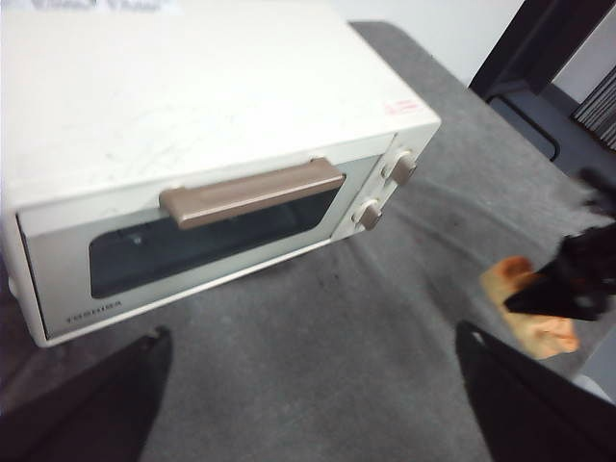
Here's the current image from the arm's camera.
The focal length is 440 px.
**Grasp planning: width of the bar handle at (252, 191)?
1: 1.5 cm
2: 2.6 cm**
2

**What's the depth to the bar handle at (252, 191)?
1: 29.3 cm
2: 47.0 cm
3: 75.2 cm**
1

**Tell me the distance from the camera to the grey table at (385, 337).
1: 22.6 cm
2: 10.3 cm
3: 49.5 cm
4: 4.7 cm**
3

